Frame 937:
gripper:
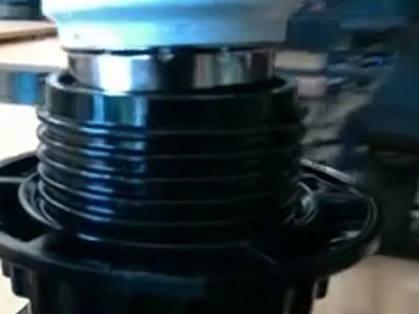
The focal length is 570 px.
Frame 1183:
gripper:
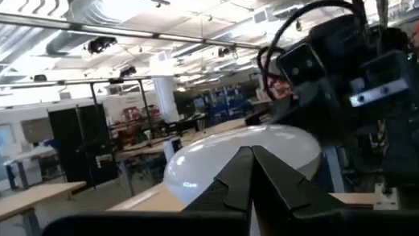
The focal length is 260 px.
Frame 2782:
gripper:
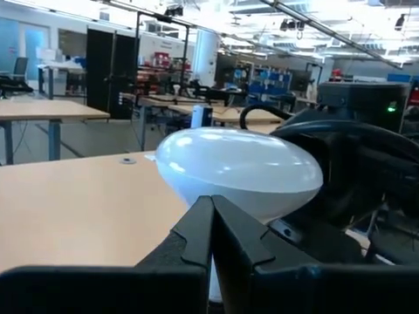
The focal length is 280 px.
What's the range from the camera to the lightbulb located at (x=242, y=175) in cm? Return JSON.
{"value_cm": 14}
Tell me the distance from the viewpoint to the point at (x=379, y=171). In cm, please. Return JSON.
{"value_cm": 23}
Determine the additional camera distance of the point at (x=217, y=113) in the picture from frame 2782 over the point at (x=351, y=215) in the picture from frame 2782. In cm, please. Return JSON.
{"value_cm": 243}
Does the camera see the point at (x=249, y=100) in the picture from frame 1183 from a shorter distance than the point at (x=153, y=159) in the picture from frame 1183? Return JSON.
{"value": false}
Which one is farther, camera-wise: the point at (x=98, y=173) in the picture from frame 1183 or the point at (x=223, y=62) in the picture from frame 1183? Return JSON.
{"value": "point at (x=223, y=62) in the picture from frame 1183"}
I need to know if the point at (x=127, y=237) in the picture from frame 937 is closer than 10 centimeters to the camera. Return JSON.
{"value": true}
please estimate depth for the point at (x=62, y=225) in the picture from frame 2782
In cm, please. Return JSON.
{"value_cm": 63}
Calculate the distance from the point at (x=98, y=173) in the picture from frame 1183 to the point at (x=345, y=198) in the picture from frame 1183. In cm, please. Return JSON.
{"value_cm": 338}
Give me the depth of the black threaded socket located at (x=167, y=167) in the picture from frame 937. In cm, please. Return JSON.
{"value_cm": 7}
